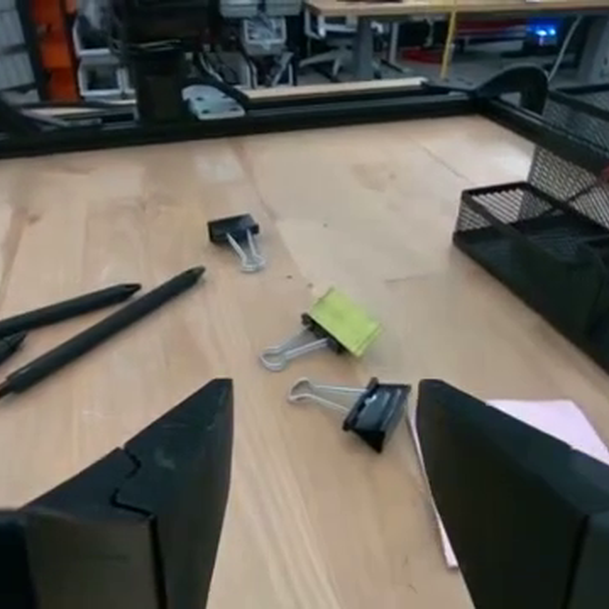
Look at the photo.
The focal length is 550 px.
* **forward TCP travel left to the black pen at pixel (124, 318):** 19.5 cm
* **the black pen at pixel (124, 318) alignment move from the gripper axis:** left by 9.5 cm and down by 6.0 cm
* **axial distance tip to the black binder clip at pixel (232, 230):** 28.2 cm
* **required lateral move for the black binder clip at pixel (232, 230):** left
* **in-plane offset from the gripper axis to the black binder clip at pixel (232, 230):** left by 3.9 cm and down by 2.9 cm
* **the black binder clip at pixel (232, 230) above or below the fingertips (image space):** above
